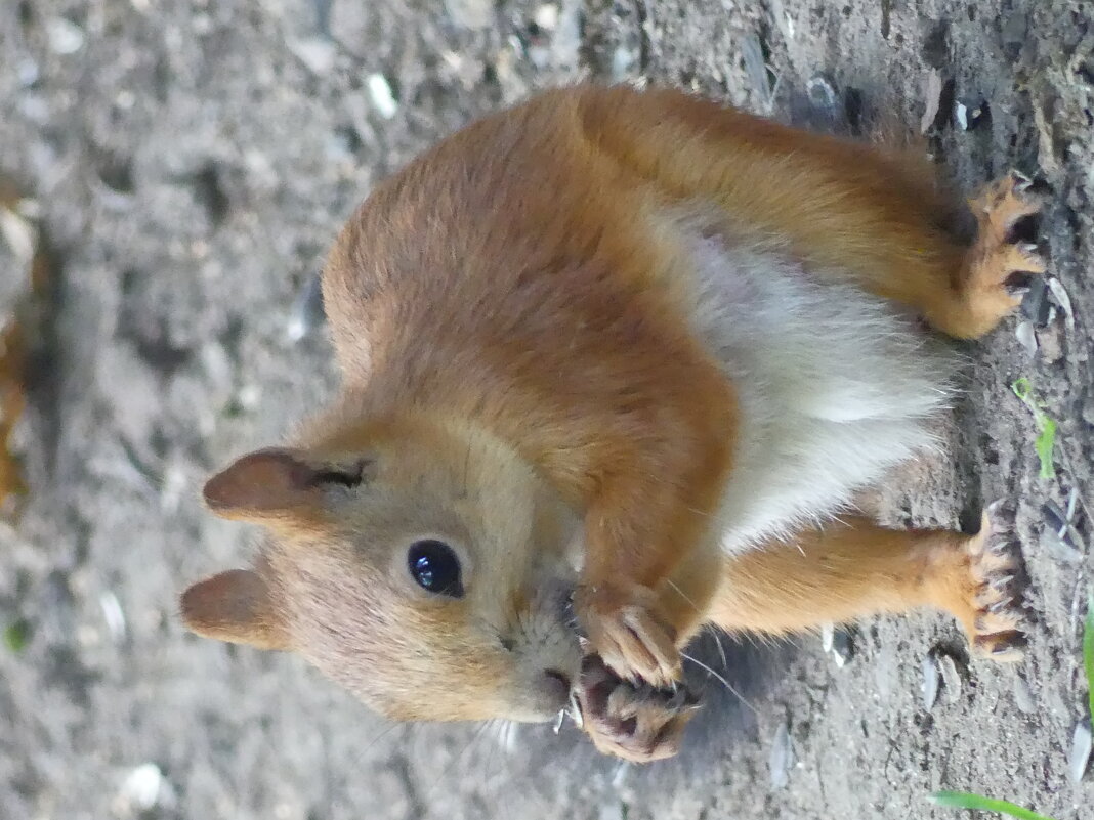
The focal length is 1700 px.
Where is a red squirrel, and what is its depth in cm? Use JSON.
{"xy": [622, 415], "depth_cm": 27.4}
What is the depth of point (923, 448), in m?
0.307
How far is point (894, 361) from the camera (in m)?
0.301
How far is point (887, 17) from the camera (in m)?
0.302
